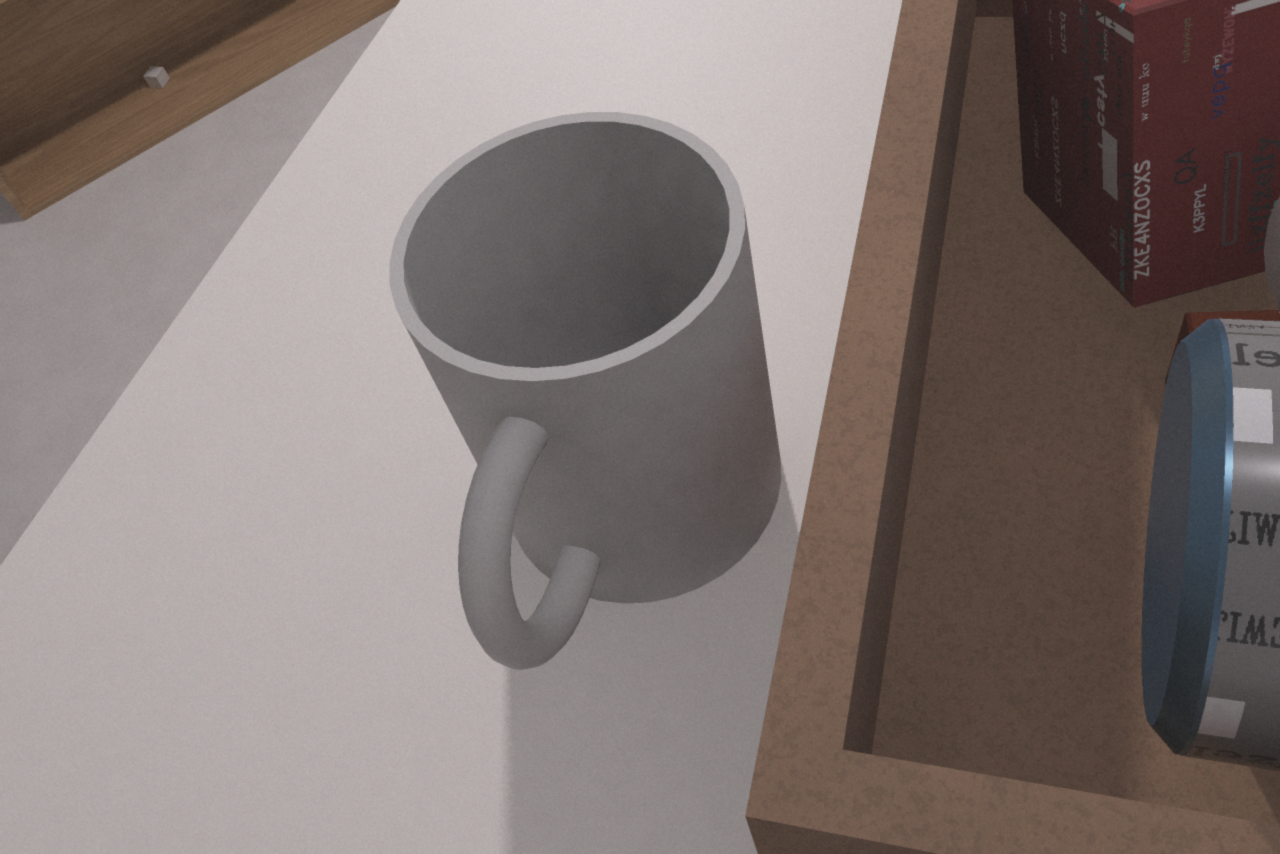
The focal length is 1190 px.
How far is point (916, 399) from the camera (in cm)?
28.5
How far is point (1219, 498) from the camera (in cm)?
17.1
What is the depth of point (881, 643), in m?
0.251
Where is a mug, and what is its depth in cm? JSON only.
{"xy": [615, 428], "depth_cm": 23.1}
